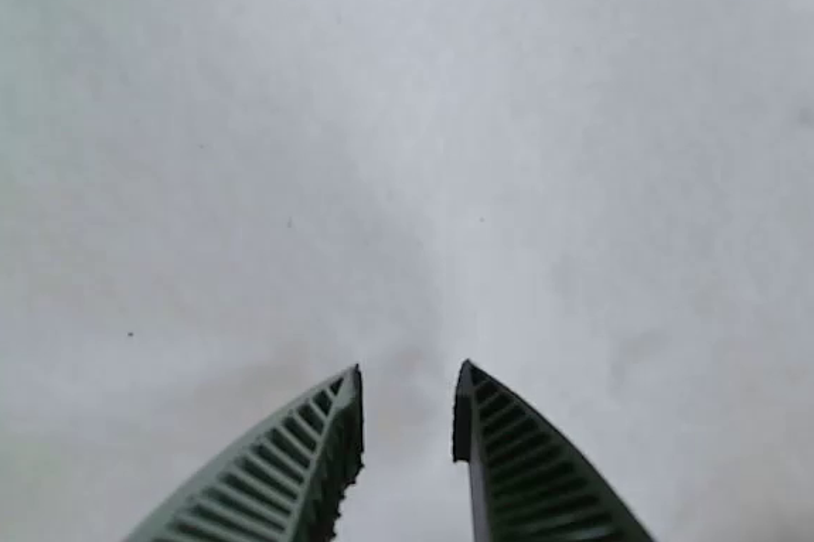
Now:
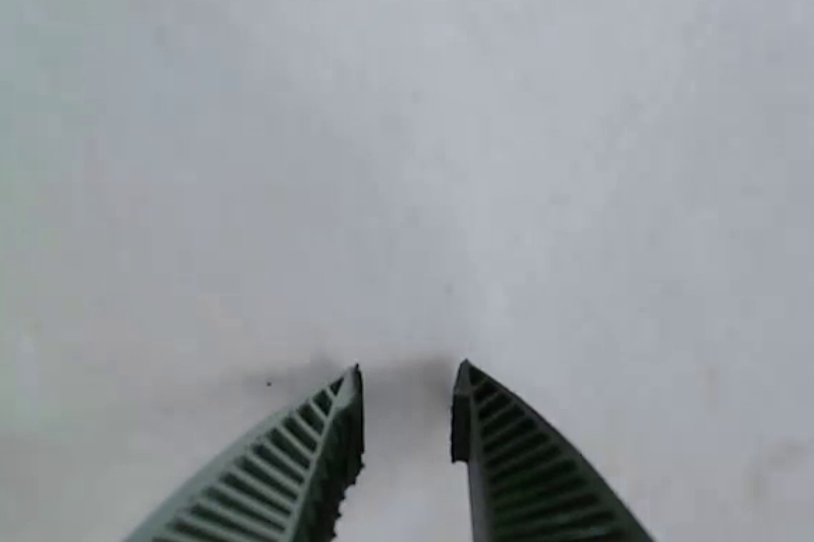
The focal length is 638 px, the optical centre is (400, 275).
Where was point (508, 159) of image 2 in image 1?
[339, 88]
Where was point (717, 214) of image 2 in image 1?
[551, 116]
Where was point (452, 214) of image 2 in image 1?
[292, 148]
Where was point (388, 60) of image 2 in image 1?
[206, 5]
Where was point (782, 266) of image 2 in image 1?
[623, 159]
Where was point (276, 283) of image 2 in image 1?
[132, 235]
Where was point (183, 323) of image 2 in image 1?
[50, 284]
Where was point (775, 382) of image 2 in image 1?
[631, 273]
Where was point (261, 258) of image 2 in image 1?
[114, 213]
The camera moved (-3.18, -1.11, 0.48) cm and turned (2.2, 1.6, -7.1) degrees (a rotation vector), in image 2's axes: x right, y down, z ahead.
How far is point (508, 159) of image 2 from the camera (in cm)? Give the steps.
Match in image 1: (339, 88)
Lens distortion: small
Without the rotation = (339, 88) rotated by (-2.2, -1.6, 7.1) degrees = (344, 107)
Shift in x = 344 - 508 = -164 px
Pixels from centre = 344 - 400 = -56 px
Depth = (focal length * move right - pixels from centre * move ahead) / shift = (638 * (-3.18) - (-56) * 0.48) / (-164) = (-2028.84 - (-26.88)) / (-164) = -2001.96 / (-164) = 12.2 cm
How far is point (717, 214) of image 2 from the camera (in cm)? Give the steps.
Match in image 1: (551, 116)
Lens distortion: small
Without the rotation = (551, 116) rotated by (-2.2, -1.6, 7.1) degrees = (548, 161)
Shift in x = 548 - 717 = -169 px
Pixels from centre = 548 - 400 = 148 px
Depth = (focal length * move right - pixels from centre * move ahead) / shift = (638 * (-3.18) - 148 * 0.48) / (-169) = (-2028.84 - 71.04) / (-169) = -2099.88 / (-169) = 12.4 cm
